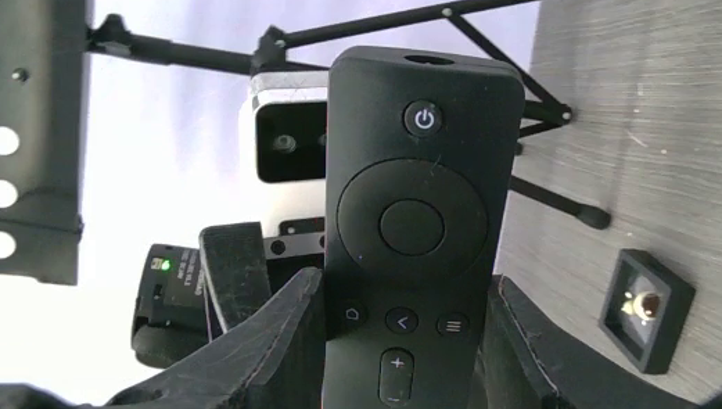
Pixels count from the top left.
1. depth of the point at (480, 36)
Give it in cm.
About 53.5 cm.
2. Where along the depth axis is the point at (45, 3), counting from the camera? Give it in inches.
About 18.4 in.
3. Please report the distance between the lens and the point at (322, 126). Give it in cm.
About 24.3 cm.
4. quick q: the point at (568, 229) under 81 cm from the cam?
Yes.
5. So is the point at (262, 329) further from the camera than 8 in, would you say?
No.
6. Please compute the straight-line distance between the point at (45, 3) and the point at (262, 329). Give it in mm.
About 458 mm.
